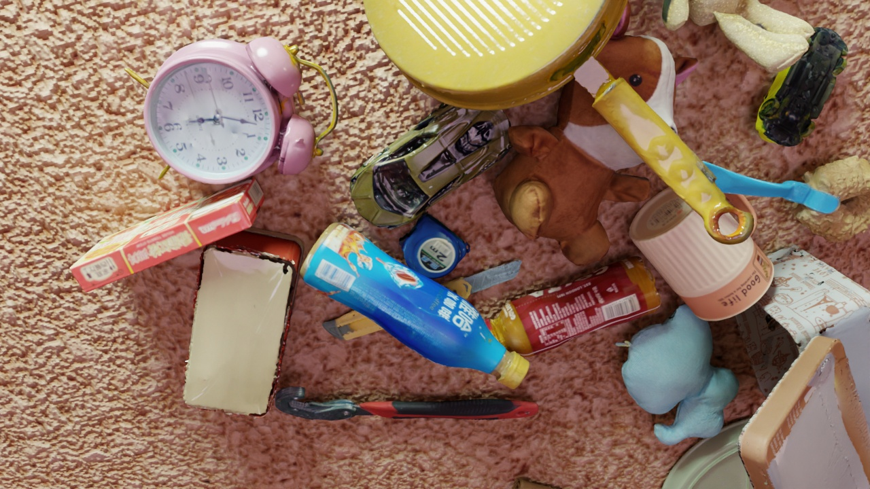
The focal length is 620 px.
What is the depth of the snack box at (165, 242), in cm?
53.6
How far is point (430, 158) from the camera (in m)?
0.53
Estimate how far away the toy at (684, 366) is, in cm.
64.5
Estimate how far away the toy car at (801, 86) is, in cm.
55.2
